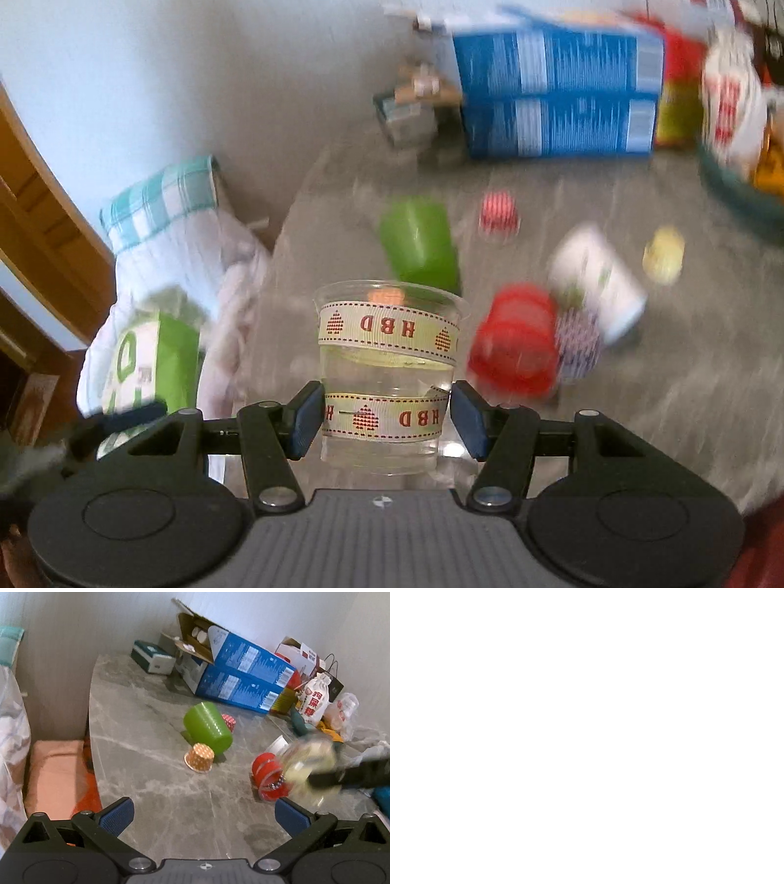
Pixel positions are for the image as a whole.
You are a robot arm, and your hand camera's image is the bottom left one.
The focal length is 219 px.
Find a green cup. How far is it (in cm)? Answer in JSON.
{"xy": [207, 726], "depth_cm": 38.0}
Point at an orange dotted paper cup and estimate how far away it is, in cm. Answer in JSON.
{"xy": [200, 758], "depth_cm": 34.4}
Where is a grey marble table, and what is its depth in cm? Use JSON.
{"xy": [151, 776], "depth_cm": 30.3}
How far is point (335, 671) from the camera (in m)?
1.023
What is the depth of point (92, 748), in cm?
29.1
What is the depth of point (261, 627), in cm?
81.2
